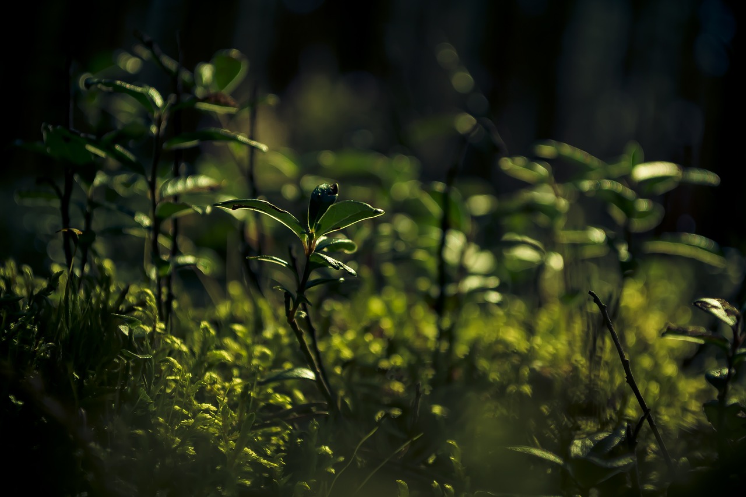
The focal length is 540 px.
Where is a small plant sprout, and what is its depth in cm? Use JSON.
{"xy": [313, 257], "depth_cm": 14.7}
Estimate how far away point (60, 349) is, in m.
0.155
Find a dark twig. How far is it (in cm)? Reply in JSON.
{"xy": [633, 381], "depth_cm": 15.5}
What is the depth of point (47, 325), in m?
0.164
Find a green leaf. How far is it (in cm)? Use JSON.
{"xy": [210, 137], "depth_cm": 17.4}
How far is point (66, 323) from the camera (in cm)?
16.1
